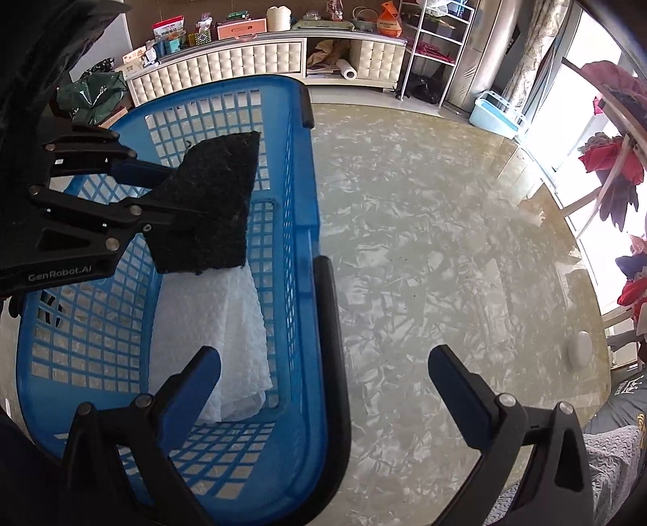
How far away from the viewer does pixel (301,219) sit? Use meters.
0.083 meters
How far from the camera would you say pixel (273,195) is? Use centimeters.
24.5 centimeters
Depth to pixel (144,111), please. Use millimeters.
135 millimeters
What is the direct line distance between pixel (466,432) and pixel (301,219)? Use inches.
3.8 inches
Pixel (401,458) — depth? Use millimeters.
154 millimeters
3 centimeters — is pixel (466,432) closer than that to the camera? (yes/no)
no
